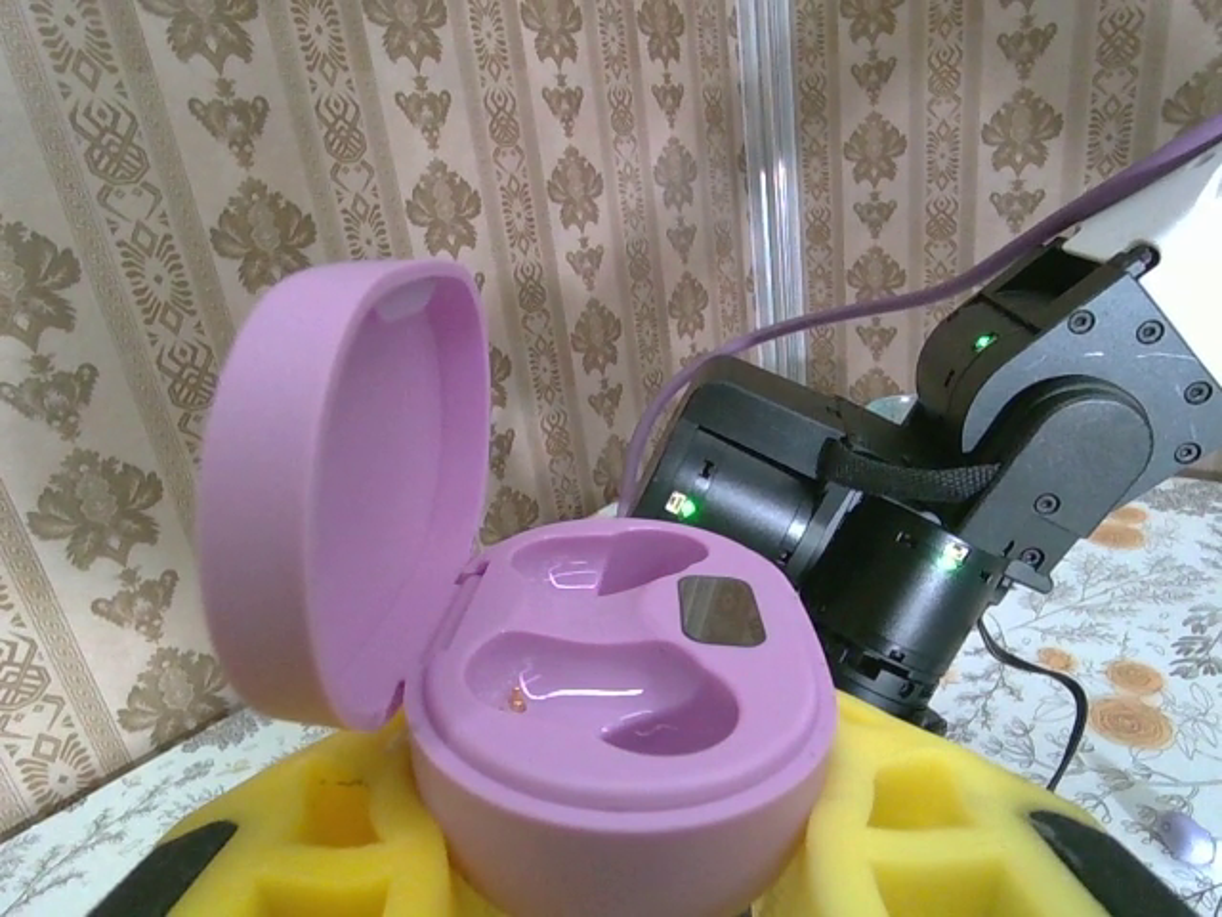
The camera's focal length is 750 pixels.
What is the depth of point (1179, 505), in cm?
59.0
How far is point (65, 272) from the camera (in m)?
0.411
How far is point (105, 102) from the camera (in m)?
0.411
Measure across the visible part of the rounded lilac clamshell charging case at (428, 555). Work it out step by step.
Real size ≈ 5.7 cm
Edges: (227, 363), (771, 883)
Size in pixels = √((771 - 227)² + (883 - 363)²) = 753 px
